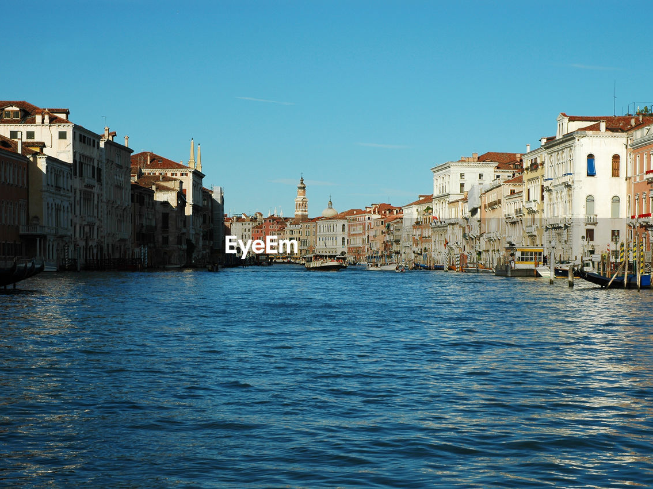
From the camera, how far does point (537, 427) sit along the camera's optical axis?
9.08 metres

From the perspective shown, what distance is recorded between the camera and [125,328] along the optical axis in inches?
769

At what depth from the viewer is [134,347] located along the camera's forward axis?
1588 centimetres

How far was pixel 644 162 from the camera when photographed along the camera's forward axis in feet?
160

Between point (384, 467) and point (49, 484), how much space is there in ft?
8.49

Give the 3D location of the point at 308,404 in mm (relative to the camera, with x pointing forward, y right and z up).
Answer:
(10256, -203, -1770)

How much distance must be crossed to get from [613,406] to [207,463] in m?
4.87

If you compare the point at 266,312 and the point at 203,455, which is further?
the point at 266,312

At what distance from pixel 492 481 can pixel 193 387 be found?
17.3 ft

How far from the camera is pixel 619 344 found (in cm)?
1650

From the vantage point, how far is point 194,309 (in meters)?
26.9

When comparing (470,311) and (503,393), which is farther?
(470,311)

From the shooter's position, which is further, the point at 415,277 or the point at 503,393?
the point at 415,277

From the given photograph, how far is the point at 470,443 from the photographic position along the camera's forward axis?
27.4 ft

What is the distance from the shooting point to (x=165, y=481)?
6982mm

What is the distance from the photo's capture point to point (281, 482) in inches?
275

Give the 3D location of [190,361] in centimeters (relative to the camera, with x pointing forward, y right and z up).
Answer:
(1401, -205, -177)

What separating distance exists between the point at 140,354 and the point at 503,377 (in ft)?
19.3

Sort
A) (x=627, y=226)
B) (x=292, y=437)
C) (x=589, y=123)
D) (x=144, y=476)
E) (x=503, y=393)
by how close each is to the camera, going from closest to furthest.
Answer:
(x=144, y=476) → (x=292, y=437) → (x=503, y=393) → (x=627, y=226) → (x=589, y=123)

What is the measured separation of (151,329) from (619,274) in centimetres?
2467

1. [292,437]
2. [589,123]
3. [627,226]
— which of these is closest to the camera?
[292,437]

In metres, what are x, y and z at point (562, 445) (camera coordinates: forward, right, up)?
(8.32, 2.11, -1.80)

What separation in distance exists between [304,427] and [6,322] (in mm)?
12692
